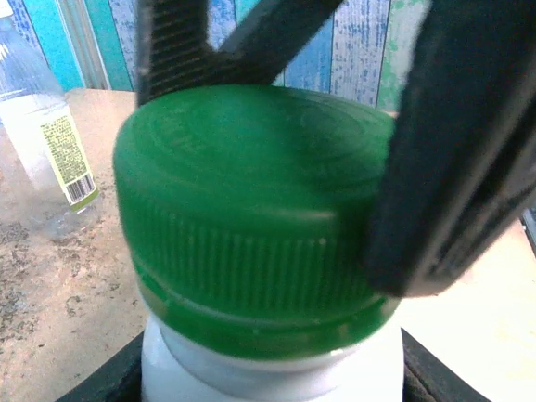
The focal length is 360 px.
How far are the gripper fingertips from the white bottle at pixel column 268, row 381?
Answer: Approx. 4.0 cm.
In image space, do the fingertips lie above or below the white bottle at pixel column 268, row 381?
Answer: Above.
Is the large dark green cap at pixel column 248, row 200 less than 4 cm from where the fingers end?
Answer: No.
